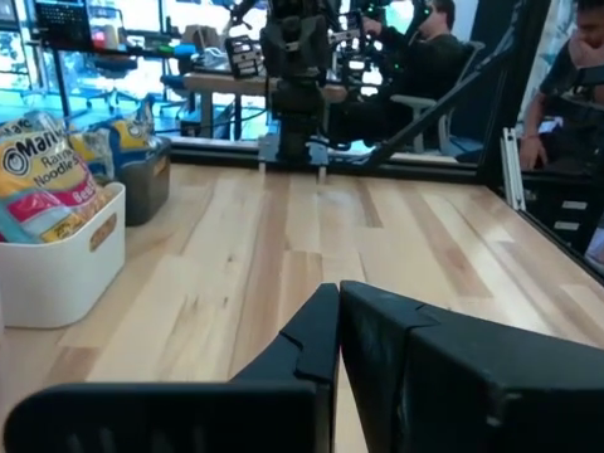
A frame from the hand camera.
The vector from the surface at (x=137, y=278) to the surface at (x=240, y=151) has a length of 17.2in.
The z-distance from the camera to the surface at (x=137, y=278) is 16.0in.
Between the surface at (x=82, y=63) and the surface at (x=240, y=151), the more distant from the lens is the surface at (x=82, y=63).
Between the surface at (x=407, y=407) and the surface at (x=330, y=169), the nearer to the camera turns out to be the surface at (x=407, y=407).
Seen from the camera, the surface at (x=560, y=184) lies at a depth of 30.2in.
